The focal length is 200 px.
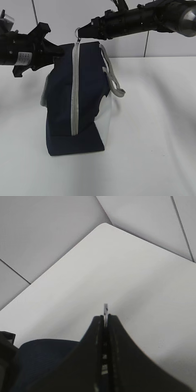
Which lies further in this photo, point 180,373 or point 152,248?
point 152,248

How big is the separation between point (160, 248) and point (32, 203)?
38.9cm

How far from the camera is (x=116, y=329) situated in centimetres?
9.8

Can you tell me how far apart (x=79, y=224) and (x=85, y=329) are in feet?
1.300

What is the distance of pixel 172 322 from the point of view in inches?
12.62

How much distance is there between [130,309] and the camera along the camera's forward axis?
38.6 cm

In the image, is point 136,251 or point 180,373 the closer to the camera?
point 180,373

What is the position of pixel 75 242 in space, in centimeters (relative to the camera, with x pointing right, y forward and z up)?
(-7.9, 69.5, 18.1)

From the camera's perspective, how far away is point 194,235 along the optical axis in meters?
0.316

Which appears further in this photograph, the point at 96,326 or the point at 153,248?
the point at 153,248

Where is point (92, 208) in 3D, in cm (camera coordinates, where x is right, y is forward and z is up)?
(-2.0, 66.2, 28.5)

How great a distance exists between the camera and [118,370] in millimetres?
67

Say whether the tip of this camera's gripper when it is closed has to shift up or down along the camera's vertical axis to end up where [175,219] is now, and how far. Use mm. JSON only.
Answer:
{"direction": "up", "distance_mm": 146}

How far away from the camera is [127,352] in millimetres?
79

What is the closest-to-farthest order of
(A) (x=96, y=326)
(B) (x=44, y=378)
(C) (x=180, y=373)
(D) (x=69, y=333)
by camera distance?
(B) (x=44, y=378), (A) (x=96, y=326), (C) (x=180, y=373), (D) (x=69, y=333)

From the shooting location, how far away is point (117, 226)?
66.7 cm

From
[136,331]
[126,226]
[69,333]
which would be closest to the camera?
[136,331]

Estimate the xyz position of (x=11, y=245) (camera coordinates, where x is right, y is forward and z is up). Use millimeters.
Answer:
(-259, 612, 145)

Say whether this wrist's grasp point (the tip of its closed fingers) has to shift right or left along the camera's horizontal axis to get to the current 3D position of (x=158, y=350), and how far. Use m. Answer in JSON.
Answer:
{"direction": "right", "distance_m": 0.087}

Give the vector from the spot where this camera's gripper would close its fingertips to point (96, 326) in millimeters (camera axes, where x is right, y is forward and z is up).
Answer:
(-5, -21, 4)

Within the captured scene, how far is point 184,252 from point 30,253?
46.8 centimetres

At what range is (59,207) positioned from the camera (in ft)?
2.020

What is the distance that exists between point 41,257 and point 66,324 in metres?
0.304

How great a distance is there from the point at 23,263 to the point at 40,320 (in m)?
0.225

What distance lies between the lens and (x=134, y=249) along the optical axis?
19.53 inches

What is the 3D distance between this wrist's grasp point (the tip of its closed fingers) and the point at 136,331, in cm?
23.9

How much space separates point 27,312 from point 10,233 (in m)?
0.235
